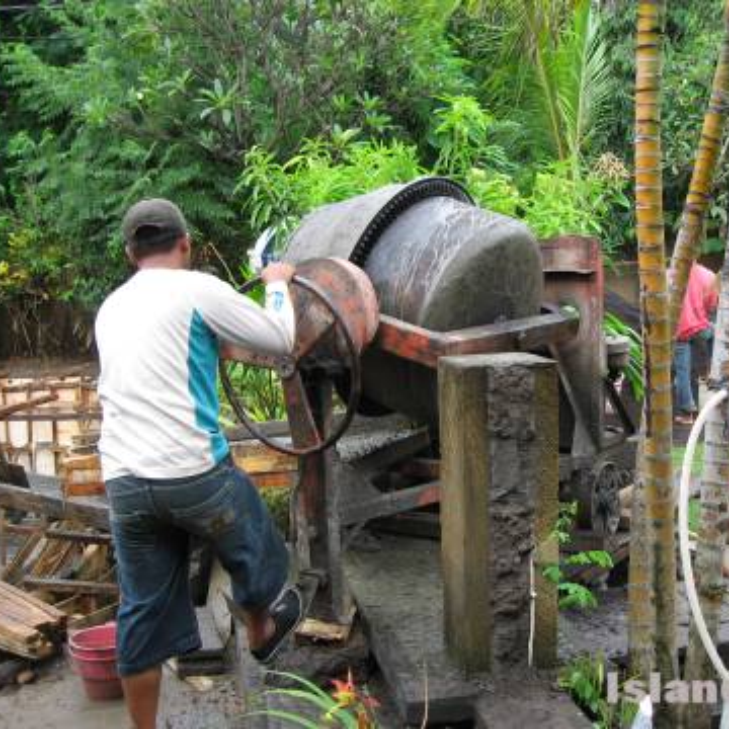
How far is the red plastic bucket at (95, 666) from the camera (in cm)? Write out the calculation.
Endpoints: (92, 625), (99, 701)
True size ≈ 35.2 cm
Size in the image = √((99 - 92)² + (701 - 625)²) = 76 px
Focal length ≈ 940 px
Distance = focal length × true size / size in the image = 940 × 35.2 / 76 = 435.4 cm
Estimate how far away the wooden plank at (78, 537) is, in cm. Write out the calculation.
Endpoints: (45, 533), (111, 540)
True size ≈ 37.1 cm
Size in the image = √((111 - 45)² + (540 - 533)²) = 66 px
Distance = focal length × true size / size in the image = 940 × 37.1 / 66 = 528.4 cm
